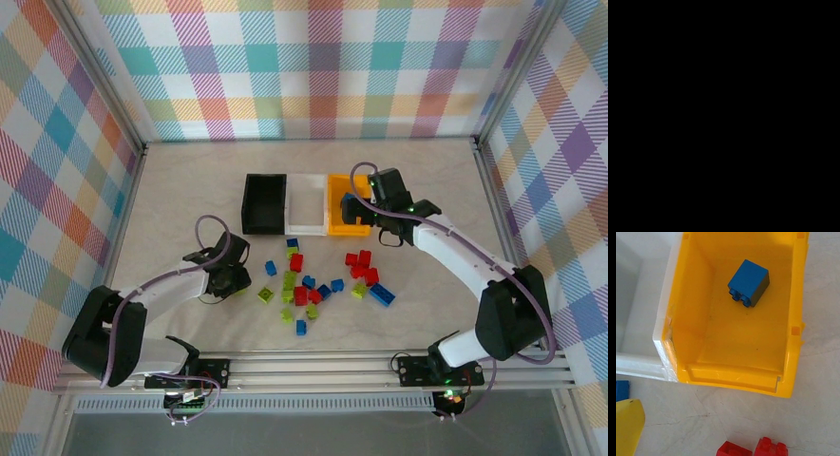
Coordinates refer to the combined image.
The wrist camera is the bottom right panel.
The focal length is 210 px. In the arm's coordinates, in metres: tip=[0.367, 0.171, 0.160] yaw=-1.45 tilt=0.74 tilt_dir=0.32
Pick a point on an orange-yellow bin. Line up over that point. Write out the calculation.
Orange-yellow bin: at (739, 380)
Going straight down, the gripper lands at: (767, 396)
Gap right in the picture ≈ -0.024 m
Gap up in the picture ≈ 0.017 m
Picture right, in the arm's axes = (cos(yaw), sin(yaw)) = (cos(-1.45), sin(-1.45)) = (0.121, -0.993)
Picture up, in the arm's axes = (-sin(yaw), cos(yaw)) = (0.993, 0.121)
Move = gap right × picture right + gap up × picture up = -0.024 × (0.121, -0.993) + 0.017 × (0.993, 0.121) = (0.014, 0.026) m
Goal = tip + move = (0.367, 0.171) + (0.014, 0.026) = (0.381, 0.197) m
Length of the move = √(0.014² + 0.026²) = 0.030 m
Lined up before the move (within 0.02 m)? 0.030 ≥ 0.02, so no
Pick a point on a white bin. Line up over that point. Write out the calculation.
White bin: at (625, 362)
Going straight down, the gripper lands at: (767, 396)
Gap right in the picture ≈ -0.156 m
Gap up in the picture ≈ 0.038 m
Picture right, in the arm's axes = (cos(yaw), sin(yaw)) = (cos(-1.45), sin(-1.45)) = (0.121, -0.993)
Picture up, in the arm's axes = (-sin(yaw), cos(yaw)) = (0.993, 0.121)
Move = gap right × picture right + gap up × picture up = -0.156 × (0.121, -0.993) + 0.038 × (0.993, 0.121) = (0.019, 0.160) m
Goal = tip + move = (0.367, 0.171) + (0.019, 0.160) = (0.386, 0.331) m
Length of the move = √(0.019² + 0.160²) = 0.161 m
Lined up before the move (within 0.02 m)? 0.161 ≥ 0.02, so no
